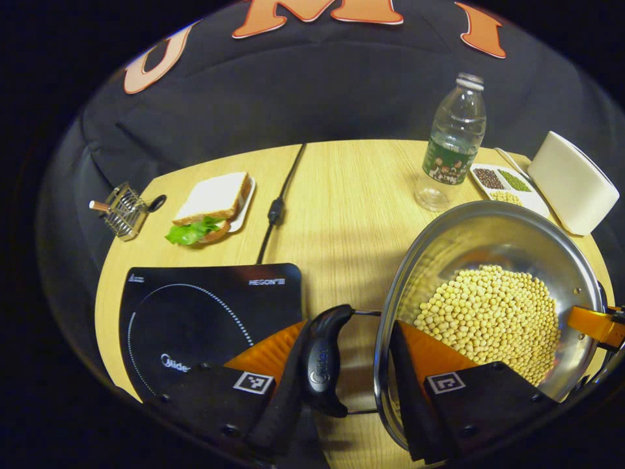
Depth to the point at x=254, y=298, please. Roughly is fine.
17 cm
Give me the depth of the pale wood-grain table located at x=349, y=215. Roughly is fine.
26 cm
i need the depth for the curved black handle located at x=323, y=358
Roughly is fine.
10 cm
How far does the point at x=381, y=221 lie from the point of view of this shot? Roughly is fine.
24 cm
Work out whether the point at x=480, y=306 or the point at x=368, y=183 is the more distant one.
the point at x=368, y=183
